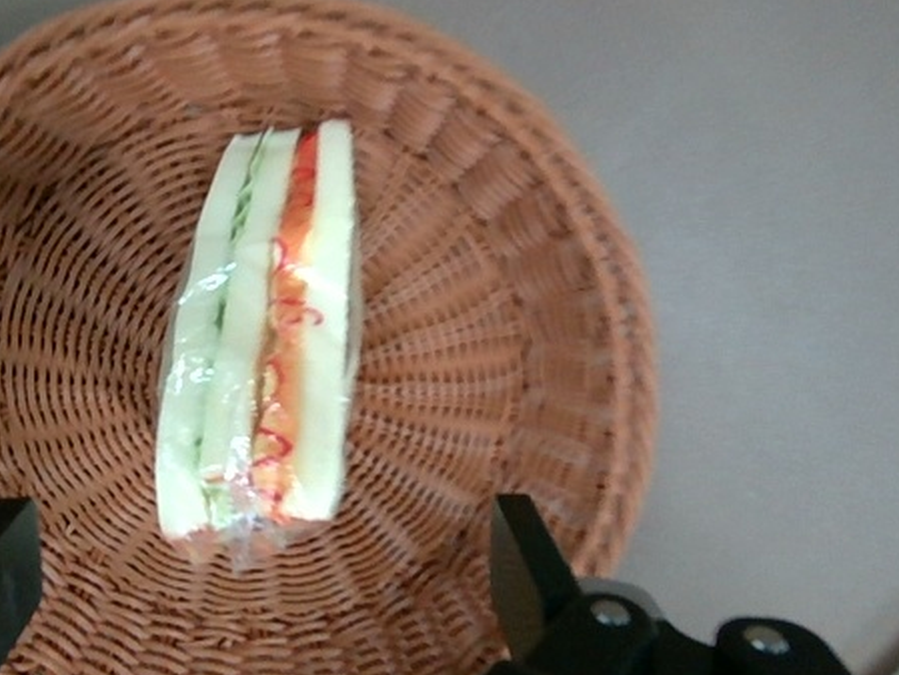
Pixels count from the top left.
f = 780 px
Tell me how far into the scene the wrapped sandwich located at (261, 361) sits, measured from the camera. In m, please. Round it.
About 0.24 metres.
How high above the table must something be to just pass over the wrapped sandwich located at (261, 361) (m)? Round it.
About 0.09 metres.
